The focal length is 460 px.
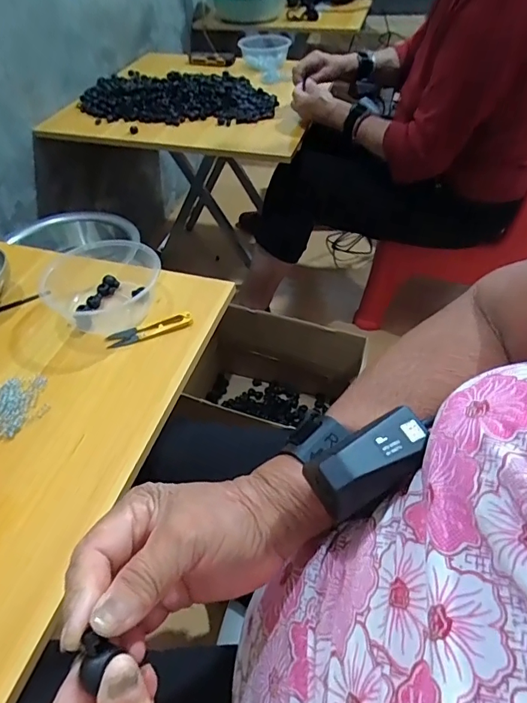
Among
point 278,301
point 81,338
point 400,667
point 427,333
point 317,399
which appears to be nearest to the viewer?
point 400,667

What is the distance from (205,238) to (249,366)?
0.628 metres

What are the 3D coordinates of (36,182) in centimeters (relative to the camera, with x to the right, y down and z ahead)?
(-51.1, -38.0, 103.5)

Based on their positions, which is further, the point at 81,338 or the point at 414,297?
the point at 414,297

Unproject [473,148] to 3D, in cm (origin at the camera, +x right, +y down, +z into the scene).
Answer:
(36.0, -34.9, 78.8)

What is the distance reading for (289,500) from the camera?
0.259 metres

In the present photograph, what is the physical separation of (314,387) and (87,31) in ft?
3.124

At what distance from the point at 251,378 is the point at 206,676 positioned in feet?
2.546

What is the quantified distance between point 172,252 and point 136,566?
4.927 feet

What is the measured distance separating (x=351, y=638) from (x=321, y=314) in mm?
1141

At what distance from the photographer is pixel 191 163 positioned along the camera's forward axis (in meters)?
1.131

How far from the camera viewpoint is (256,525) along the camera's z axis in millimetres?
249

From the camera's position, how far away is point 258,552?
249mm

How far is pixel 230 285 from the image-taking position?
61.5cm

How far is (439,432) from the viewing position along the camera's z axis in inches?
8.97

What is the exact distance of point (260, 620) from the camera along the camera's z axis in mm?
295

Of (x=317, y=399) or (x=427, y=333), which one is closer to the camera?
(x=427, y=333)

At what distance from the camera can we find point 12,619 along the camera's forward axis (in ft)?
1.189

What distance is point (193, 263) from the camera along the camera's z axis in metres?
1.621

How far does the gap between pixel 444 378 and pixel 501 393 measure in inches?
2.70

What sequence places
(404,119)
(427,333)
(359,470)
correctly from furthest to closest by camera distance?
(404,119), (427,333), (359,470)

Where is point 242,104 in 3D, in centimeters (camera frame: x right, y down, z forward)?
(-4.5, -53.8, 100.0)

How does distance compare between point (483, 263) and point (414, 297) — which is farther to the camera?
point (414, 297)
